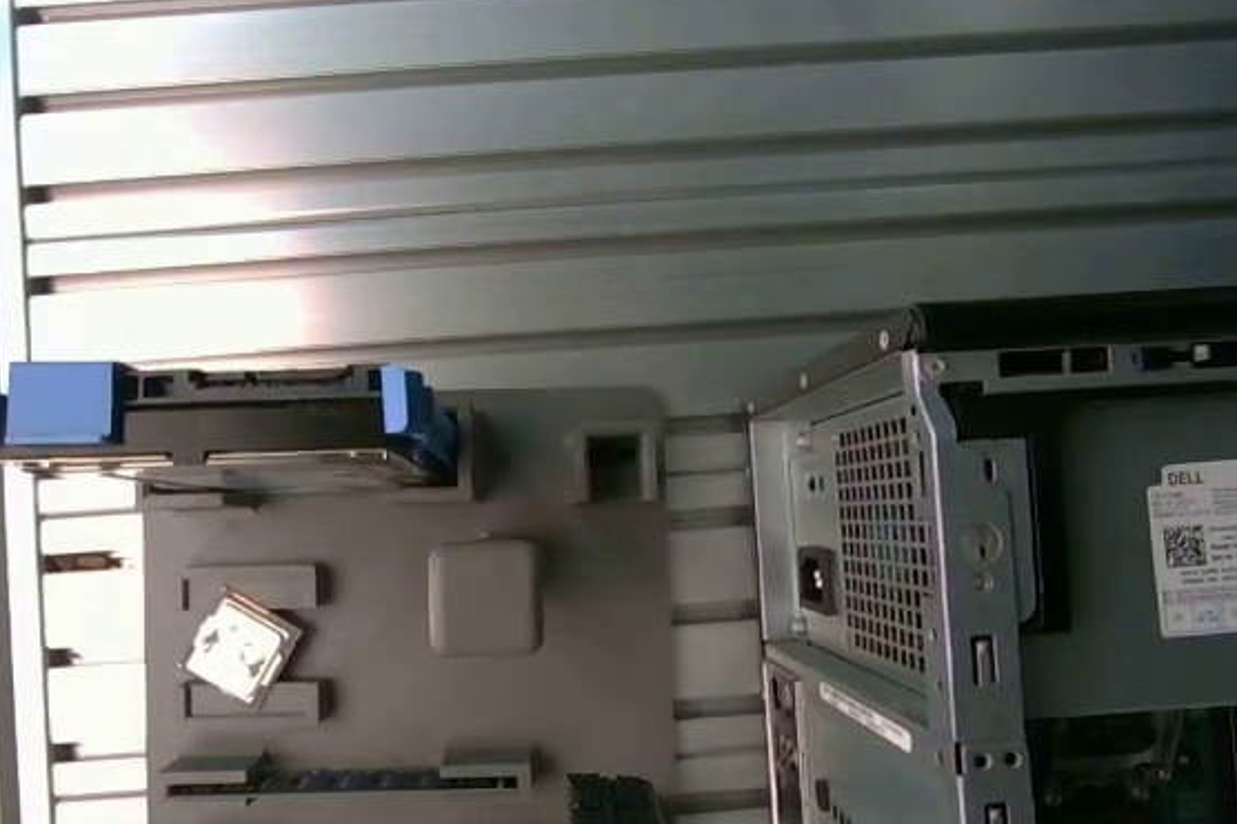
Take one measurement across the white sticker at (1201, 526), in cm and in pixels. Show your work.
True size: about 4.3 cm
Edges: (1201, 463), (1201, 636)
Apparent size = 636 - 463 = 173 px
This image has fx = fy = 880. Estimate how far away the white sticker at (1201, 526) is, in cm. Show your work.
Depth = focal length * true size / apparent size = 880 * 4.3 / 173 = 21.9 cm
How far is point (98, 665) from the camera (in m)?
0.370
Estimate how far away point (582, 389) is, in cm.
37.1
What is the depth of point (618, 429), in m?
0.331
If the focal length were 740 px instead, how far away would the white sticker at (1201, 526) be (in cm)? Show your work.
Depth = focal length * true size / apparent size = 740 * 4.3 / 173 = 18.4 cm
